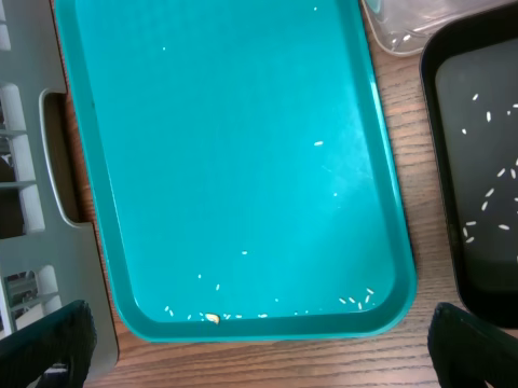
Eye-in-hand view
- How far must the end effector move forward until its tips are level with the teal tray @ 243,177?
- 0.218 m.
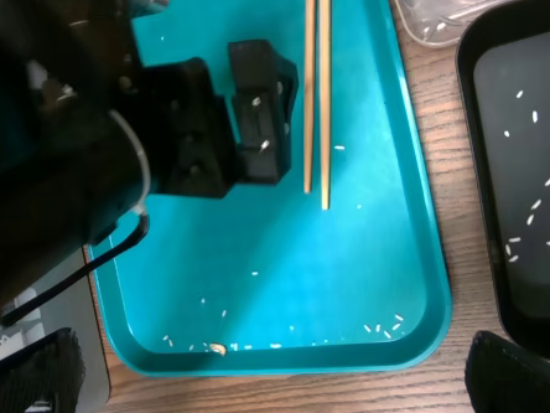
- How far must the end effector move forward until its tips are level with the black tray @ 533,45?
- 0.178 m.
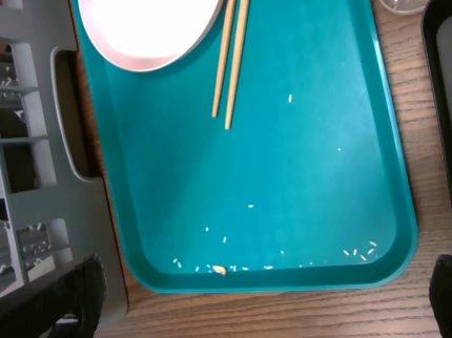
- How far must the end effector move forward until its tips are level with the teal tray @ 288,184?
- 0.189 m.
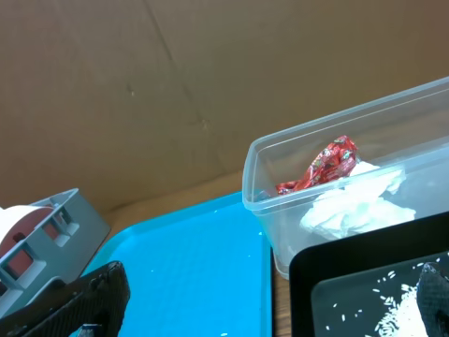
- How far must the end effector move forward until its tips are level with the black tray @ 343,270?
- 0.167 m.
